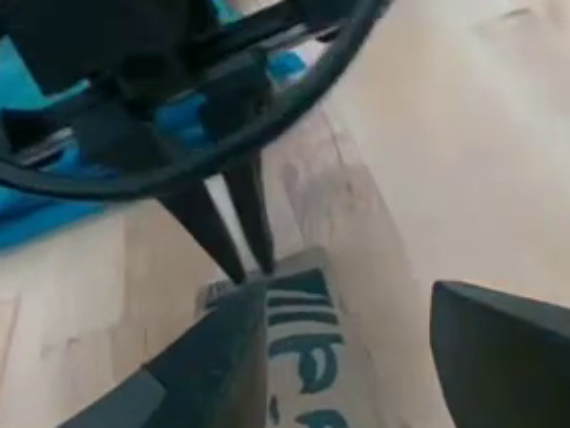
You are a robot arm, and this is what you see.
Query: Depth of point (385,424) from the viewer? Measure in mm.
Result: 242 millimeters.
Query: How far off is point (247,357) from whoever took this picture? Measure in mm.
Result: 82 millimeters.
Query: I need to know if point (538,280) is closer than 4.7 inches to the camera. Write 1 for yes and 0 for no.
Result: 0
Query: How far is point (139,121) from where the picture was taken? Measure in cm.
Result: 23.9 centimeters.
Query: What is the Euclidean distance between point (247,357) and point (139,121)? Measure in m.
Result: 0.172 meters.
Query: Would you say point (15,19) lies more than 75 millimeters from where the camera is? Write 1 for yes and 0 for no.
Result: 1
